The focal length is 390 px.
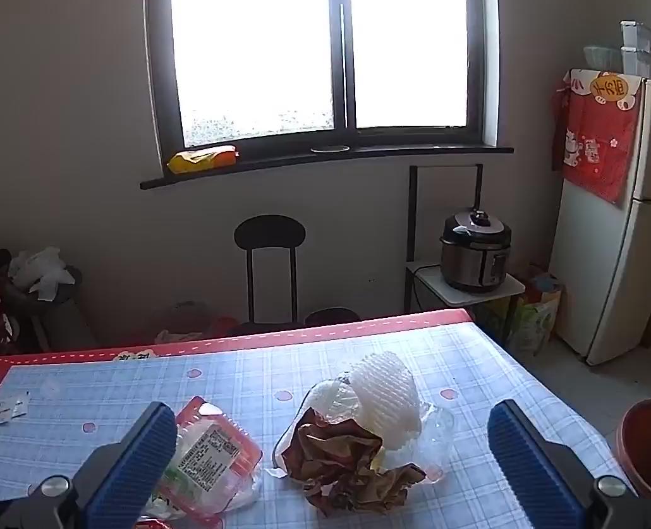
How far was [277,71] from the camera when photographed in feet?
4.605

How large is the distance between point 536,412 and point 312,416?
354mm

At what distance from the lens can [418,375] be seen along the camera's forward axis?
0.642 metres

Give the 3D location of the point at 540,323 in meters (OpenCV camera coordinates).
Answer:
(1.025, 0.263, 1.641)

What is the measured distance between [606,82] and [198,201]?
175.2 cm

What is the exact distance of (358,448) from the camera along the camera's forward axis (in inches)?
16.28

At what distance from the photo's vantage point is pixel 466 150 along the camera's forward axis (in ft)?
5.209

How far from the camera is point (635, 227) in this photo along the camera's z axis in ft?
4.034

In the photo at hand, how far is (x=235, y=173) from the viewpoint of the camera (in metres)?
1.375

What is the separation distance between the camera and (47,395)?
1.989ft

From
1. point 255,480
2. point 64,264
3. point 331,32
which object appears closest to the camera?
point 255,480

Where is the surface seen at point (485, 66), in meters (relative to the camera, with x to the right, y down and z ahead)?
(0.744, -0.953, 1.566)

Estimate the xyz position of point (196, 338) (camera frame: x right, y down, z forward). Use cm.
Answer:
(-48.2, 26.9, 138.3)

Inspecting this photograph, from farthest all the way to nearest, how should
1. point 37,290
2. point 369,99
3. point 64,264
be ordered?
1. point 369,99
2. point 64,264
3. point 37,290

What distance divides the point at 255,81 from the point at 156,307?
98.5 cm

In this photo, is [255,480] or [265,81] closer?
[255,480]

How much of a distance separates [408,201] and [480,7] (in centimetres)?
105.1

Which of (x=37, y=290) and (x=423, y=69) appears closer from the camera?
(x=37, y=290)

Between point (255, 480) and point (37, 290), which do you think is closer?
point (255, 480)

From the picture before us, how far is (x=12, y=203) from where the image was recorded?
3.725 feet

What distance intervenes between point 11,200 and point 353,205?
139.1cm

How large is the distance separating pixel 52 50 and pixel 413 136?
60.21 inches

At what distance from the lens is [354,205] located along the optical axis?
1568 mm
